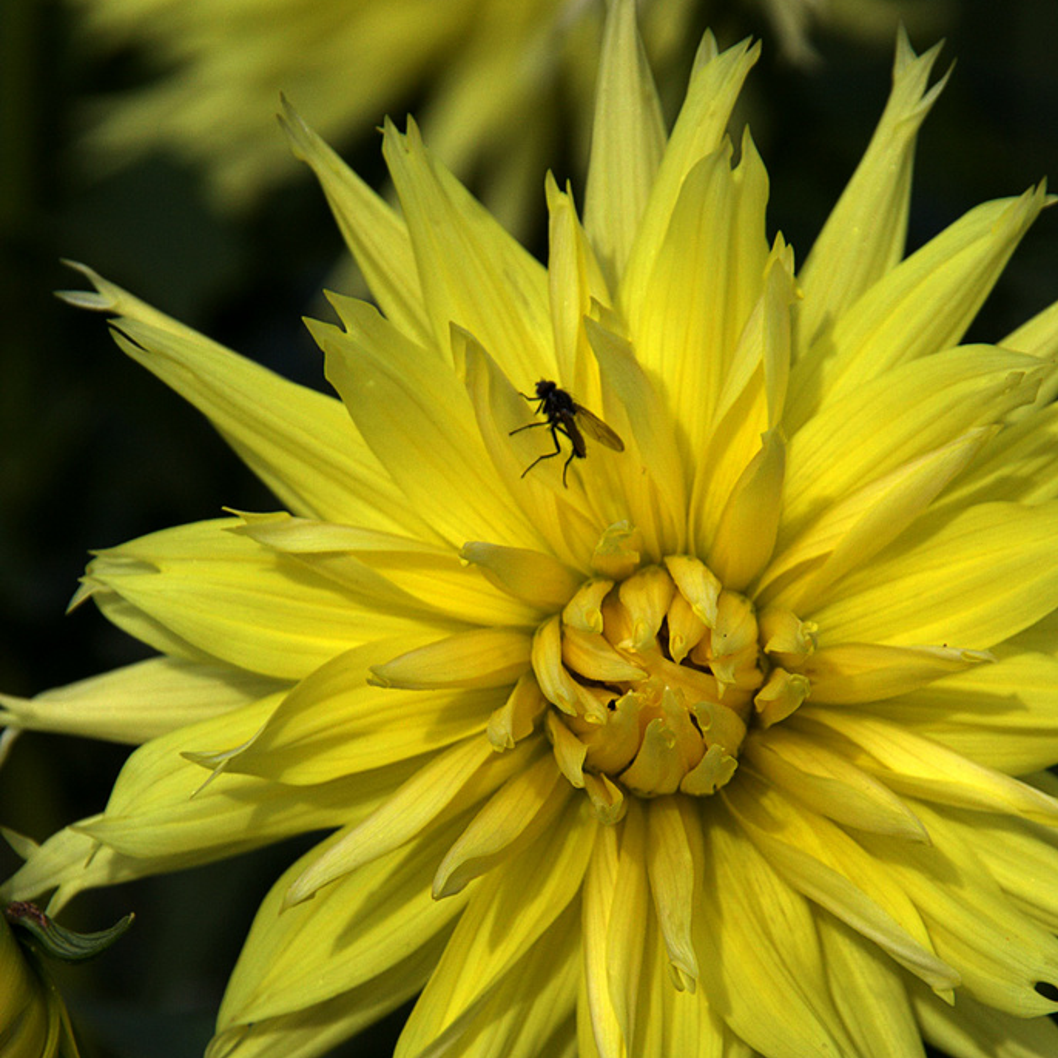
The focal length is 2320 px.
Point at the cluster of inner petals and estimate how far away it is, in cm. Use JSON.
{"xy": [662, 682], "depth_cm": 22.3}
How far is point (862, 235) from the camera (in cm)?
23.1
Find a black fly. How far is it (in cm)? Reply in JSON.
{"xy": [566, 426], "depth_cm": 21.8}
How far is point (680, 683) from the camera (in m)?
0.22
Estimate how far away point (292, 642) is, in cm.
22.5
